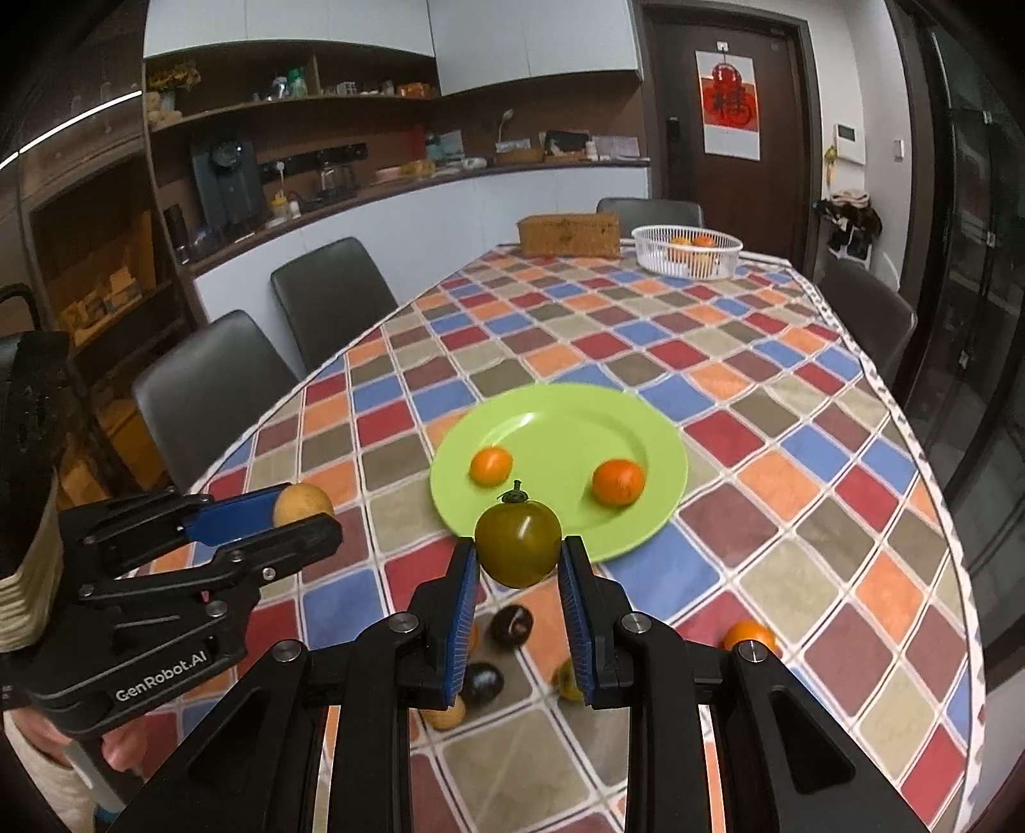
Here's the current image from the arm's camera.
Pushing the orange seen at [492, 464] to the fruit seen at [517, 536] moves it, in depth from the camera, closer
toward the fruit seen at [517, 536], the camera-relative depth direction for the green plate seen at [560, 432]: closer
